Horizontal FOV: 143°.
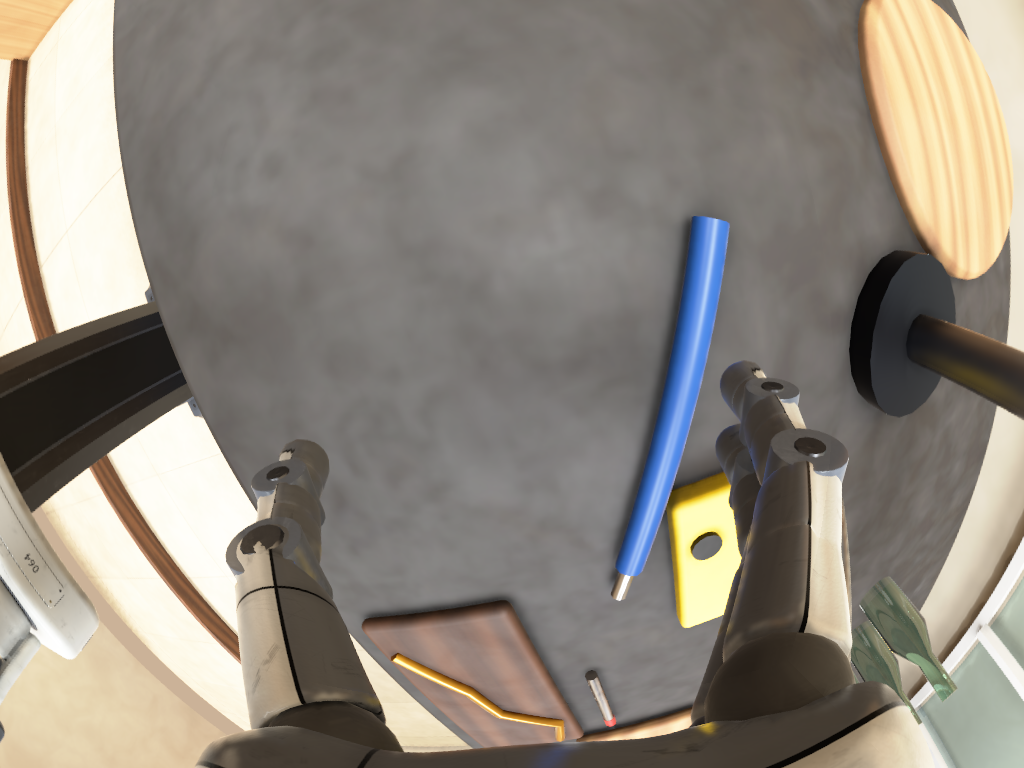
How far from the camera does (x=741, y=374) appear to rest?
0.110m

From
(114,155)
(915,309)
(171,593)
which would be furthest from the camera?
(171,593)

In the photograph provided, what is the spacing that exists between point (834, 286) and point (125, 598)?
3779 mm

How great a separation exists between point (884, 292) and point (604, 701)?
43.4cm

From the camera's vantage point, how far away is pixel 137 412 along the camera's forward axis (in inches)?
24.18

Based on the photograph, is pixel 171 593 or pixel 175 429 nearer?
pixel 175 429

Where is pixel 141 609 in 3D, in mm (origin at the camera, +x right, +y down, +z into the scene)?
(-2673, 1627, 1750)

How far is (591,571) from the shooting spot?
0.265m

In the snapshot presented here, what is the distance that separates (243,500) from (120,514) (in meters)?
0.874

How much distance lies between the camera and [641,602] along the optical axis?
0.919 feet

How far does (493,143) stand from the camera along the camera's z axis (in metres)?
0.174

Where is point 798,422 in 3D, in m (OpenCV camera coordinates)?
(0.068, 0.009, 0.081)

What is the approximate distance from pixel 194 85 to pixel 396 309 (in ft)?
0.677

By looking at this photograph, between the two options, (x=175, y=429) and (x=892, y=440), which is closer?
(x=892, y=440)

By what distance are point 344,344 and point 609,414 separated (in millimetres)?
151

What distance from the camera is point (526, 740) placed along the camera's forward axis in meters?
0.354

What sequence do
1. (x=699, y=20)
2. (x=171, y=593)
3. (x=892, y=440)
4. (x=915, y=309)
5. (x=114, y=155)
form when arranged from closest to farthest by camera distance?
(x=699, y=20) < (x=915, y=309) < (x=892, y=440) < (x=114, y=155) < (x=171, y=593)

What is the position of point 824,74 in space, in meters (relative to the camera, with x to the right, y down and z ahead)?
(0.194, -0.192, 0.148)

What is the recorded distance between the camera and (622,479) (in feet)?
0.781

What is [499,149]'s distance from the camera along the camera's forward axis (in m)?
0.175

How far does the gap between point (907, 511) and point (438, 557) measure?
46.1 cm

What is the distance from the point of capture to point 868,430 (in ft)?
0.759
